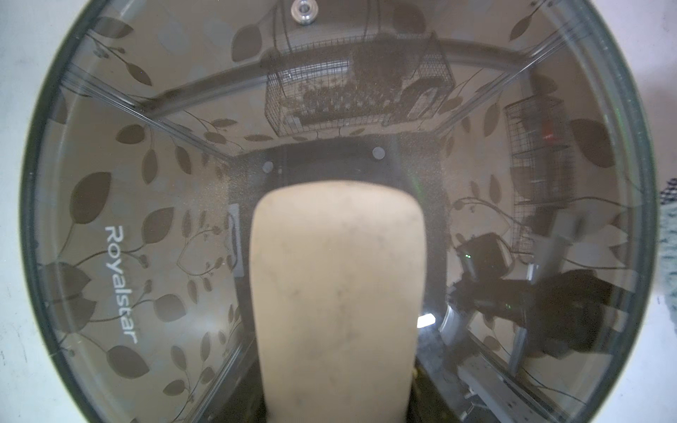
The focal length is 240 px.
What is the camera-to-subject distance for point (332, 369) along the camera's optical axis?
61 millimetres

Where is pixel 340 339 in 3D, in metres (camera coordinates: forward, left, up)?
(0.058, -0.001, -0.030)

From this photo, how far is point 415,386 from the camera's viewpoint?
6.3 centimetres

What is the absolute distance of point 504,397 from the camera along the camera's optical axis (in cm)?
11.8

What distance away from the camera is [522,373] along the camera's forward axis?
13.2 centimetres

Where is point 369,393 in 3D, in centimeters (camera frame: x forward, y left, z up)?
(6.2, -0.8, -4.5)

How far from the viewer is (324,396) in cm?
6.3

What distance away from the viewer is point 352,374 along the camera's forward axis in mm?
61

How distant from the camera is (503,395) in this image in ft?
0.390

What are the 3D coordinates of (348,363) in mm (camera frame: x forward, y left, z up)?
(61, -3, -37)

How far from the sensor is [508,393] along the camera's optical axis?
121mm

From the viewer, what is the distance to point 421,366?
0.064m
